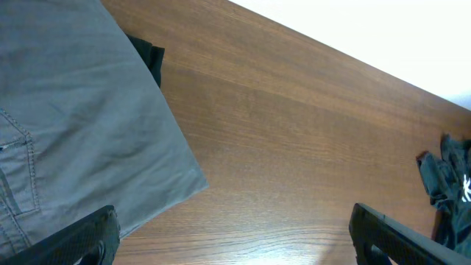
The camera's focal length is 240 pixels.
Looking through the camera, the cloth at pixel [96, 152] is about 226 mm away.
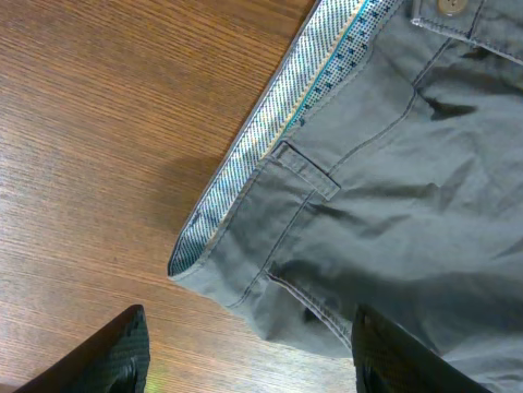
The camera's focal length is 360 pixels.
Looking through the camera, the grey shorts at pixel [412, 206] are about 214 mm away.
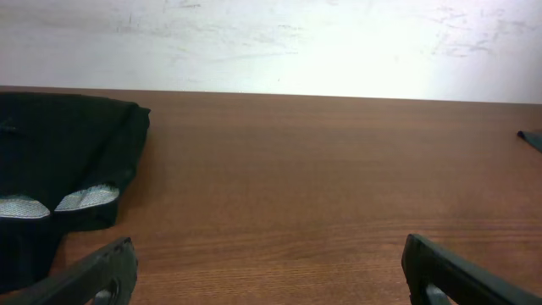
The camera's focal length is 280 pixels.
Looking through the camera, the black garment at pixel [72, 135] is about 317 mm away.
